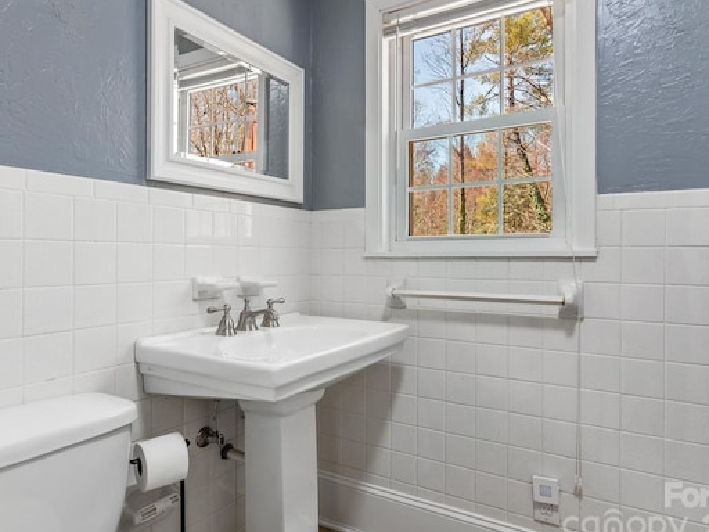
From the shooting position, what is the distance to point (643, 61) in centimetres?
131

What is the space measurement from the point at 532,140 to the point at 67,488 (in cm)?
163

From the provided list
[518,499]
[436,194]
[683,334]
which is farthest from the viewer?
[436,194]

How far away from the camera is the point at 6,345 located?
1.02 metres

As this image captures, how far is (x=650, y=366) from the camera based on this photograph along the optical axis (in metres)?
1.30

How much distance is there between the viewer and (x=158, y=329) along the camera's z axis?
4.39 feet

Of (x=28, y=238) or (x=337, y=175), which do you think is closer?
(x=28, y=238)

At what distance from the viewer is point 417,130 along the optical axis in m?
1.78

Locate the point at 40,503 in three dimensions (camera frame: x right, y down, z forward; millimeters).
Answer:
(-598, 454, 872)

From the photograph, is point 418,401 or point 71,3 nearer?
point 71,3

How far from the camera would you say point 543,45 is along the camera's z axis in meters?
1.55

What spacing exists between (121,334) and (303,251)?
2.72 feet

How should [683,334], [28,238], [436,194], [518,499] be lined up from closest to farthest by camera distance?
[28,238], [683,334], [518,499], [436,194]

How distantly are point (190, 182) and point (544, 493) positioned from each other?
4.93ft

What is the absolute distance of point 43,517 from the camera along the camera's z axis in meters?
0.87

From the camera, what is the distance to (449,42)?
173cm

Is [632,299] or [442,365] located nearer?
[632,299]

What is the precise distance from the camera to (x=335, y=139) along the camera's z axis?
1880 millimetres

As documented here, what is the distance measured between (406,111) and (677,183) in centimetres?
98

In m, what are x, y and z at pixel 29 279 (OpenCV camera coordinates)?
(-0.75, 0.03, 1.06)

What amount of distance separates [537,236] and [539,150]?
30 centimetres

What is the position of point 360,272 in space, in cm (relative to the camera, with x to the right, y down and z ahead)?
(3, 2, 182)

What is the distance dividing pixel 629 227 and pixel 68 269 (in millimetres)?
1541
